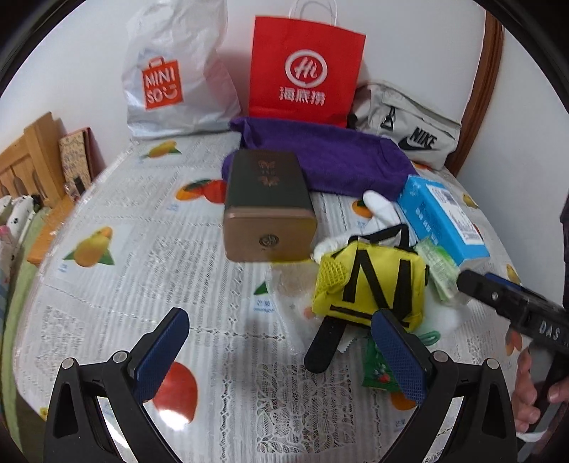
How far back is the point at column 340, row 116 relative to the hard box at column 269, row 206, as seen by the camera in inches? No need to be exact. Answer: About 9 inches further away.
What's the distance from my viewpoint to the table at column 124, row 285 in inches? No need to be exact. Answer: I'd estimate 7 inches.
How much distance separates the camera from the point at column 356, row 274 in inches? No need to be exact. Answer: The depth is 7 inches.
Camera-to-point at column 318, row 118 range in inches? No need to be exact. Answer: It's roughly 17 inches from the lens.
